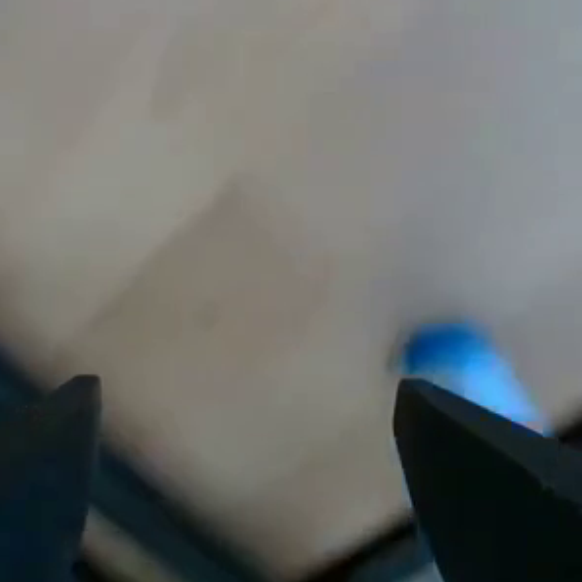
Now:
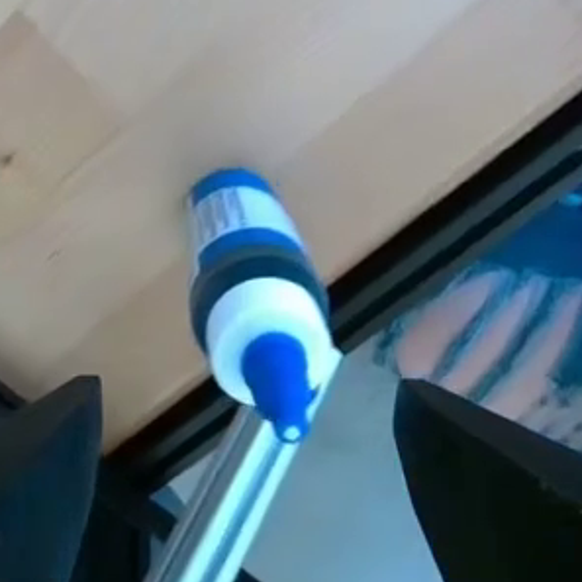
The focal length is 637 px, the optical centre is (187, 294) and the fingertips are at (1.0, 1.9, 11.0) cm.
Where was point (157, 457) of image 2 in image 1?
out of view
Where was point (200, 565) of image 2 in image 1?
out of view
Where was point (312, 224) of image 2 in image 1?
[529, 374]
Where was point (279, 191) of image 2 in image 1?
[493, 342]
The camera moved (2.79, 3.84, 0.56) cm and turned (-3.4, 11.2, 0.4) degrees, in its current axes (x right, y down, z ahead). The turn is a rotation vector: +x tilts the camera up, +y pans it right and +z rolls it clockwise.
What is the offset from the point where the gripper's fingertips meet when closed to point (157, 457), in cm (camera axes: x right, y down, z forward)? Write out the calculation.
Match in image 1: out of view, so can't triangulate
Depth ~ 26.4 cm
Right of the camera = (x - centre x) * depth / focal length = (157 - 187) * 26.4 / 637 = -1.2 cm
Down from the camera = (y - centre y) * depth / focal length = (457 - 294) * 26.4 / 637 = 6.8 cm
From the fingertips = (right, down, depth) - fingertips = (-1.2, 6.8, 26.4) - (1.0, 1.9, 11.0) = (-2.2, 4.9, 15.4) cm
If I closed now, would that point be between the fingertips? no
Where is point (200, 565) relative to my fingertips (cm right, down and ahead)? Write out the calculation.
Match in image 1: out of view, so can't triangulate
Depth ~ 20.5 cm
Right of the camera = (x - centre x) * depth / focal length = (200 - 187) * 20.5 / 637 = 0.4 cm
Down from the camera = (y - centre y) * depth / focal length = (565 - 294) * 20.5 / 637 = 8.7 cm
From the fingertips = (right, down, depth) - fingertips = (0.4, 8.7, 20.5) - (1.0, 1.9, 11.0) = (-0.6, 6.8, 9.5) cm
If I closed now, would that point be between the fingertips? no
